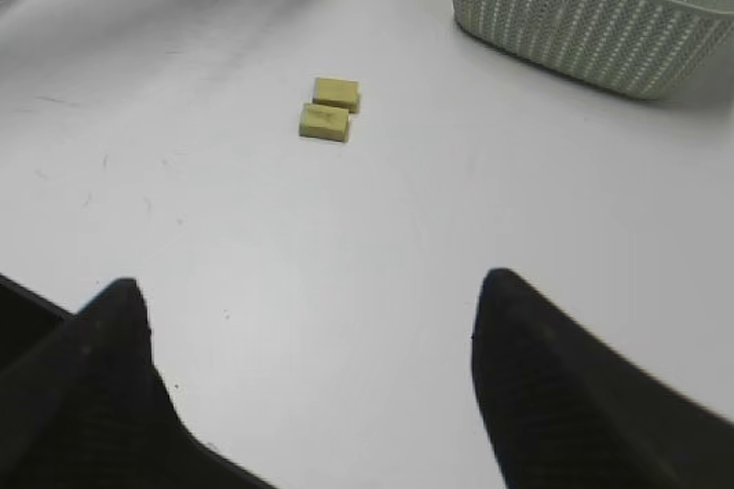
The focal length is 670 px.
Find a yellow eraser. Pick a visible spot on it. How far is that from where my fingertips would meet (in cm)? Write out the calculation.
Where the fingertips would meet: pixel (316, 327), depth ≈ 12.1 cm
Yellow eraser: pixel (324, 121), depth ≈ 44.3 cm
Ahead = object depth − fingertip depth = 44.3 − 12.1 = 32.2 cm
Right of the fingertips ≈ 0.2 cm
Down from the fingertips ≈ -6.7 cm
Total distance = √(ahead² + right² + down²) = √(32.2² + 0.2² + (-6.7)²) = 32.9 cm
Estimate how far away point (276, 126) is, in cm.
45.4
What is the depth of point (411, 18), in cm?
53.1
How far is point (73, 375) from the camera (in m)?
0.086
